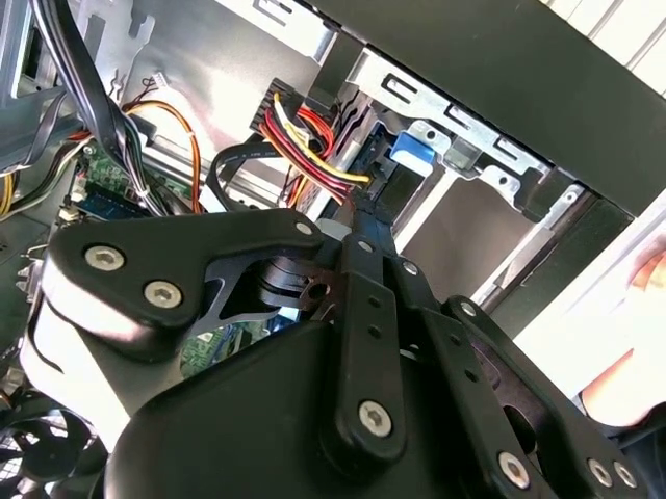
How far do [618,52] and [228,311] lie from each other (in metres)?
0.33

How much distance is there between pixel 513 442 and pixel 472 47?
4.39 inches

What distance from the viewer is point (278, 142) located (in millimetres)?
168

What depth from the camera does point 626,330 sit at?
1.341ft

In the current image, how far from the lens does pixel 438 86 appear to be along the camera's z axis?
0.13 m

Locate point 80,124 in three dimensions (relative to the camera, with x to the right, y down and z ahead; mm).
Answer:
(-165, -81, 269)

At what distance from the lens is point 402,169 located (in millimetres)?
166

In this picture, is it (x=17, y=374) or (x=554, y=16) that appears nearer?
(x=554, y=16)

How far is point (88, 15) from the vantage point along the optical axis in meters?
0.22

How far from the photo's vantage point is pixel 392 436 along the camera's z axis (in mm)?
63

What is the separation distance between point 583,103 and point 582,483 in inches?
4.54

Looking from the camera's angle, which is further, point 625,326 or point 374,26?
point 625,326

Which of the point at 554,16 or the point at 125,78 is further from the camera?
the point at 125,78

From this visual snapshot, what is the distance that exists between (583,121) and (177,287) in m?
0.14

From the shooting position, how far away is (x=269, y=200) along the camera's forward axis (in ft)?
1.09

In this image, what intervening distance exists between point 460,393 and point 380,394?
0.02 meters

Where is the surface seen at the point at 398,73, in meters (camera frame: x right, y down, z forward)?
(0.022, -0.057, 0.134)

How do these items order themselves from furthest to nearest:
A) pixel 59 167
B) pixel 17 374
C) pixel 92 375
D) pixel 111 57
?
pixel 17 374 > pixel 59 167 > pixel 111 57 > pixel 92 375

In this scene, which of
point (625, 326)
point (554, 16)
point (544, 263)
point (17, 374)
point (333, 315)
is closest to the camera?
point (333, 315)

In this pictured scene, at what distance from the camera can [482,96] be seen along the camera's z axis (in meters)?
0.13

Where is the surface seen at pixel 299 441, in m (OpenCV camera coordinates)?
(-0.005, 0.029, 0.062)

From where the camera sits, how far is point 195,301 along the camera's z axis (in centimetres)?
7.4
